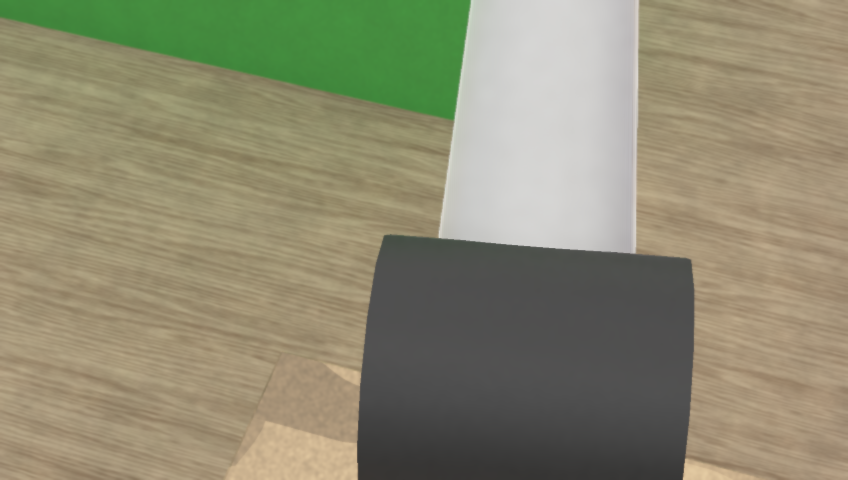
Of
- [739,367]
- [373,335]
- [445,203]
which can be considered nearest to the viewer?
[373,335]

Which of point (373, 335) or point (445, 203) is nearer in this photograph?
point (373, 335)

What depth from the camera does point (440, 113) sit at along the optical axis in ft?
6.674

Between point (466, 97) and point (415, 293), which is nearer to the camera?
point (415, 293)

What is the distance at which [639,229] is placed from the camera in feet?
6.319

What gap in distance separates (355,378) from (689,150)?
3.502 feet

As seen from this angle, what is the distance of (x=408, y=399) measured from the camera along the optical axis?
1.475ft

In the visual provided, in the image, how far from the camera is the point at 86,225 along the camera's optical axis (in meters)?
1.942

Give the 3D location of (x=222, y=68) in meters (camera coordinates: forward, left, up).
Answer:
(2.107, 0.274, 0.233)

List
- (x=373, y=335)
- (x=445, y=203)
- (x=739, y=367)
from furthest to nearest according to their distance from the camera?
(x=739, y=367) → (x=445, y=203) → (x=373, y=335)

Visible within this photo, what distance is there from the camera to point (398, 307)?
1.496 feet

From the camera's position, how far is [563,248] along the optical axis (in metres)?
0.486

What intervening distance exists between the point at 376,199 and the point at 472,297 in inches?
59.33

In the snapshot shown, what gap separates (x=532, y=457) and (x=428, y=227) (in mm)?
1485

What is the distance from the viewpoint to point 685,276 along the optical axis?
0.466 meters

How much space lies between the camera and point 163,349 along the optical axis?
182.5 cm

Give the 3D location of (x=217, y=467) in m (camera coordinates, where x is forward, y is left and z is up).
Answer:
(1.726, 0.230, -0.254)

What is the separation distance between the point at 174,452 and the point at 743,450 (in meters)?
0.638

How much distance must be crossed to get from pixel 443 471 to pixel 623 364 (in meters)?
0.062

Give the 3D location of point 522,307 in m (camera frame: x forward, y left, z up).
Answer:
(0.455, -0.029, -0.020)

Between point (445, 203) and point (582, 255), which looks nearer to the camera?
point (582, 255)

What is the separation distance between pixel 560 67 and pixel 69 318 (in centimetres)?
139.7

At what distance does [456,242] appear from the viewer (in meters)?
0.480
